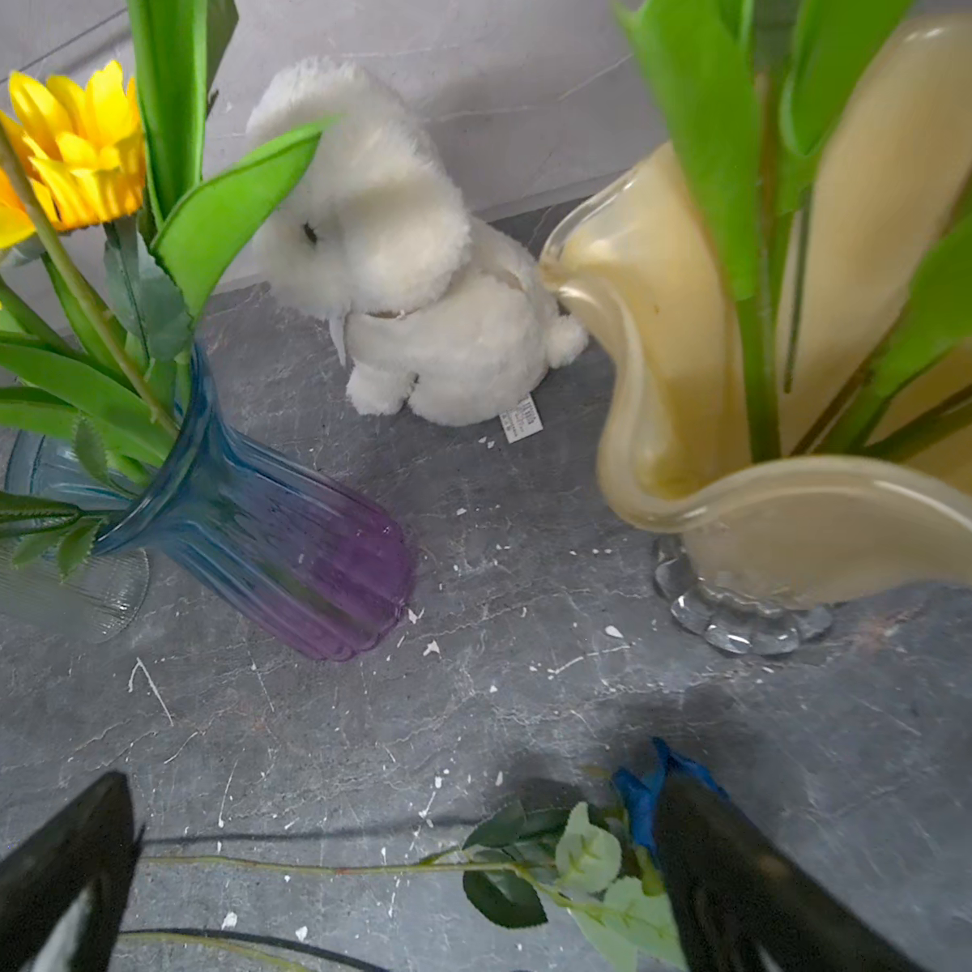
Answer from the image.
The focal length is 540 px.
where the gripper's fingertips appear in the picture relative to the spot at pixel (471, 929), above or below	Above.
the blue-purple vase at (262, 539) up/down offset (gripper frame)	49 mm down.
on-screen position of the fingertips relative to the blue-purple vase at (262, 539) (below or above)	Below.
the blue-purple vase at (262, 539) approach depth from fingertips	158 mm.
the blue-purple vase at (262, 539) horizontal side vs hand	Left.
